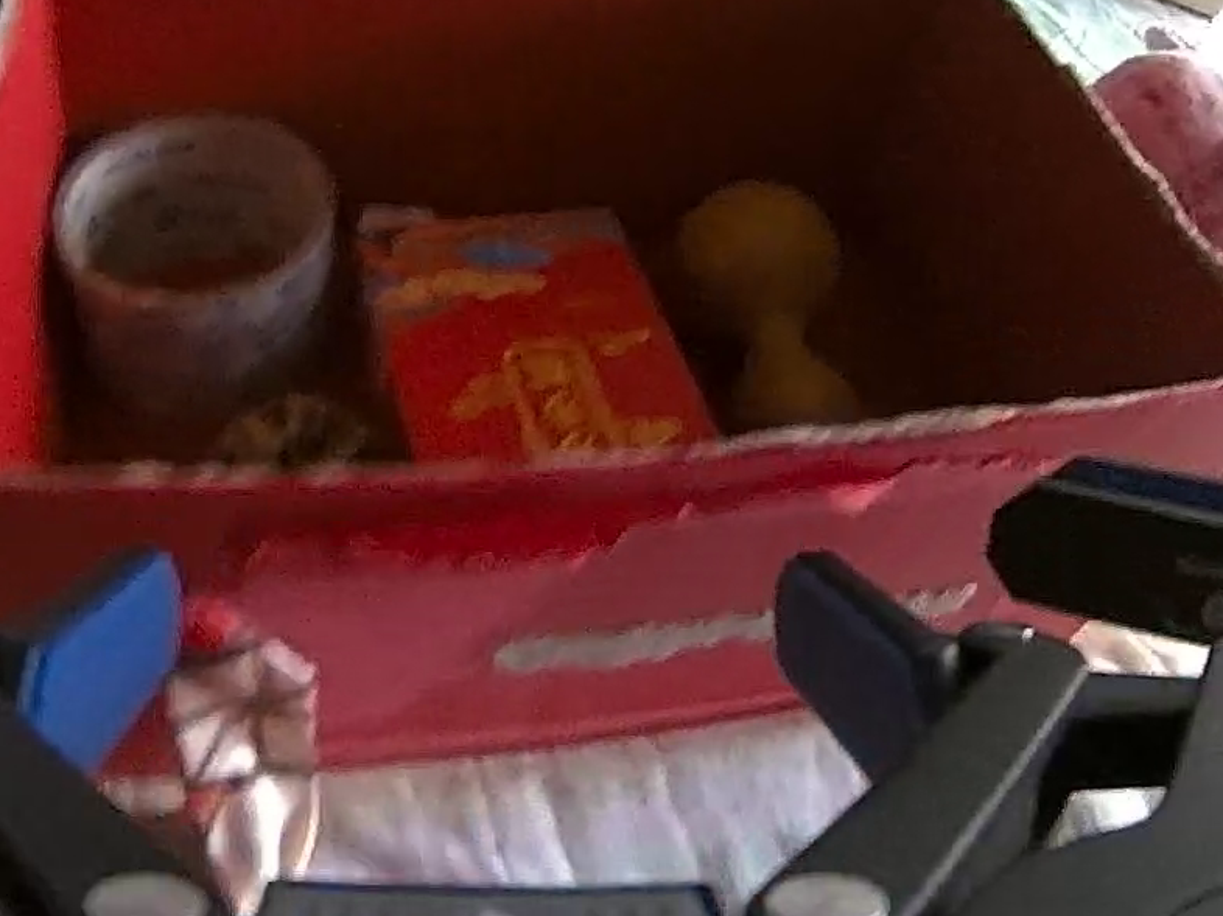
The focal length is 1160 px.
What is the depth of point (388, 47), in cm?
34.7
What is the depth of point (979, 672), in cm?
9.6
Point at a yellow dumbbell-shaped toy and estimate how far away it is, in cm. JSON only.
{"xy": [767, 291], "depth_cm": 35.2}
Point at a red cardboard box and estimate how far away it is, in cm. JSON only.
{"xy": [610, 576], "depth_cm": 21.5}
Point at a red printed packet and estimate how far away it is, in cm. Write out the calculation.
Location: (536, 358)
Edges: (374, 340), (666, 323)
Apparent size = sqrt((666 - 374)**2 + (340 - 323)**2) = 292 px
Real size ~ 8.4 cm
Distance = focal length * real size / apparent size = 1160 * 8.4 / 292 = 33.4 cm
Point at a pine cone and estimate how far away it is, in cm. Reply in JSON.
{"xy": [290, 426], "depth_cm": 29.3}
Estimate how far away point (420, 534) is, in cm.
19.3
